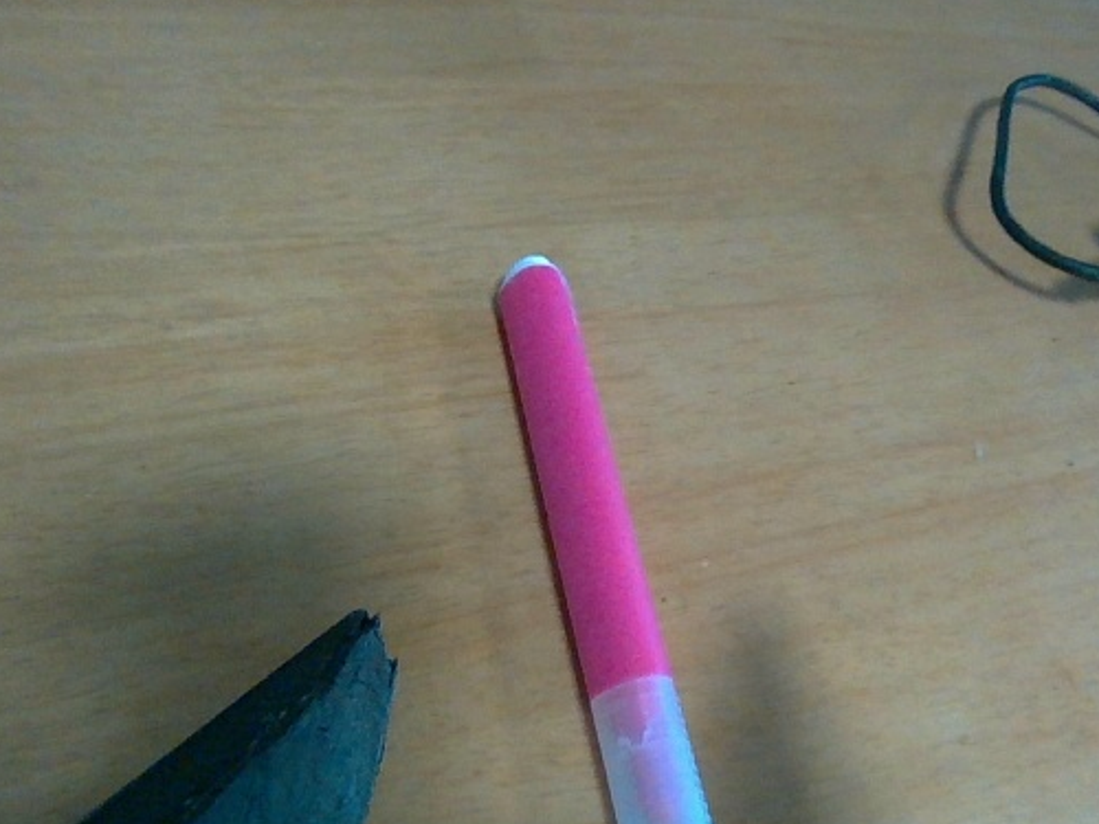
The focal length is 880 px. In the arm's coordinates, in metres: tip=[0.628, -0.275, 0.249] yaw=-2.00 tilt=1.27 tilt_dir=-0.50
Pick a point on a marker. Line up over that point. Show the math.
Marker: pixel (607, 585)
Where the gripper would land: (628, 806)
Error right in the picture ≈ -0.007 m
Error up in the picture ≈ 0.034 m
Picture right, in the arm's axes = (cos(yaw), sin(yaw)) = (cos(-2.00), sin(-2.00)) = (-0.416, -0.909)
Picture up, in the arm's axes = (-sin(yaw), cos(yaw)) = (0.909, -0.416)
Move = error right · picture right + error up · picture up = -0.007 · (-0.416, -0.909) + 0.034 · (0.909, -0.416) = (0.034, -0.008) m
Target = tip + move = (0.628, -0.275) + (0.034, -0.008) = (0.662, -0.283) m
Length of the move = √(0.034² + (-0.008)²) = 0.035 m
Lined up before moving (within 0.02 m)? 0.035 ≥ 0.02, so no
